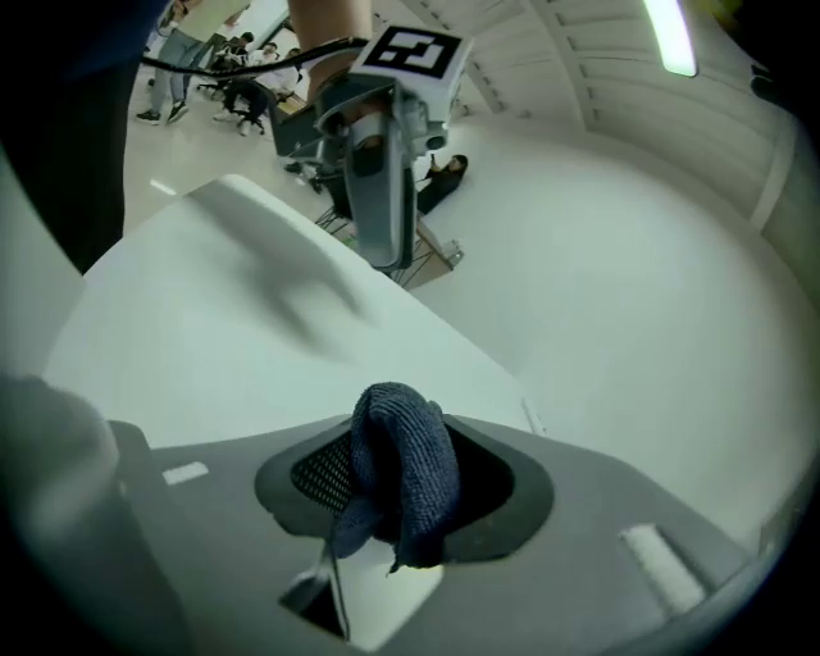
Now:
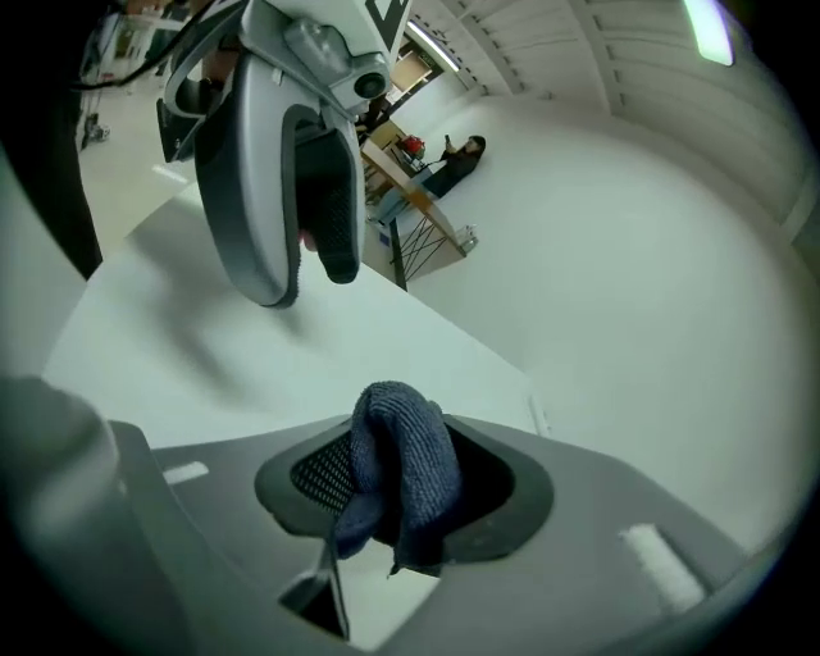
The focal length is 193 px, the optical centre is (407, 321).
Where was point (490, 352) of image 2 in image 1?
[483, 355]
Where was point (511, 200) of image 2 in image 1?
[495, 215]
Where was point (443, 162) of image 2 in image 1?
[428, 180]
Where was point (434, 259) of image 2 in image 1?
[423, 273]
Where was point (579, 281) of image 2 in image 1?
[562, 287]
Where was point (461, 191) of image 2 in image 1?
[447, 207]
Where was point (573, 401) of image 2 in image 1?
[564, 400]
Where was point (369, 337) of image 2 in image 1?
[384, 331]
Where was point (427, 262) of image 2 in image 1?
[415, 275]
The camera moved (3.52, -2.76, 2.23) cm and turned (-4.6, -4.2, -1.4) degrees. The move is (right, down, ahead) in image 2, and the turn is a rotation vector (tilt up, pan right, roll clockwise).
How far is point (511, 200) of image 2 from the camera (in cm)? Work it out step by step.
In image 1: (495, 215)
Lens distortion: too large to triangulate
Depth ≈ 124.6 cm
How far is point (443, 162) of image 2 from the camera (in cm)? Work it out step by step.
In image 1: (428, 180)
Lens distortion: too large to triangulate
Depth ≈ 172.4 cm
